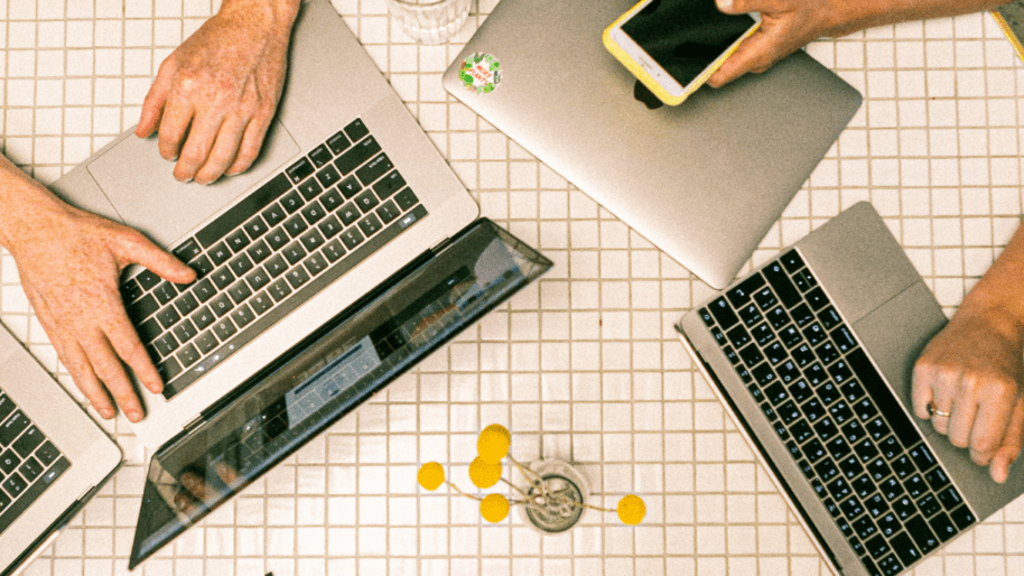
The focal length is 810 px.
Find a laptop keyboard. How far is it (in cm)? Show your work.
Position in the image: (838, 417)
Endpoints: (744, 279), (927, 553)
Size in the image = √((927 − 744)² + (553 − 279)²) = 329 px
Actual size ≈ 26.4 cm
Distance = focal length × actual size ÷ size in the image = 810 × 26.4 ÷ 329 = 65.0 cm
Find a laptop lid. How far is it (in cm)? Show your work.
Position in the image: (329, 377)
Endpoints: (130, 556), (515, 239)
Size in the image = √((515 − 130)² + (556 − 239)²) = 499 px
Actual size ≈ 36.0 cm
Distance = focal length × actual size ÷ size in the image = 810 × 36.0 ÷ 499 = 58.4 cm
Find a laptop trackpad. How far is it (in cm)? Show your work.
Position in the image: (171, 196)
Endpoints: (102, 192), (299, 148)
Size in the image = √((299 − 102)² + (192 − 148)²) = 202 px
Actual size ≈ 16.7 cm
Distance = focal length × actual size ÷ size in the image = 810 × 16.7 ÷ 202 = 67.0 cm
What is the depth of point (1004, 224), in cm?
69.5
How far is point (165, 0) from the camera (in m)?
0.71
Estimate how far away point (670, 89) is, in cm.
62.8
